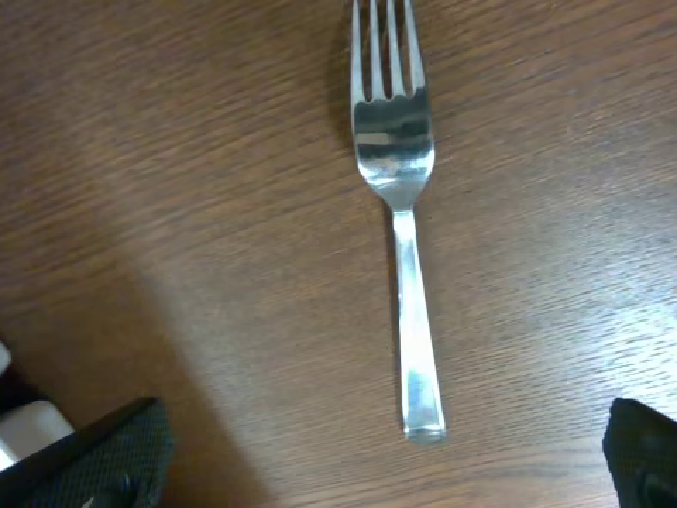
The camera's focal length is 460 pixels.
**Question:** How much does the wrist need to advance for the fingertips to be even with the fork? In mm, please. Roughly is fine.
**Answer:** The fork is 85 millimeters ahead.

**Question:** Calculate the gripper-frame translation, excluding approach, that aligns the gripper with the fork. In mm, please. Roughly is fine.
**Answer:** Adjust 3 millimeters right and 48 millimeters up.

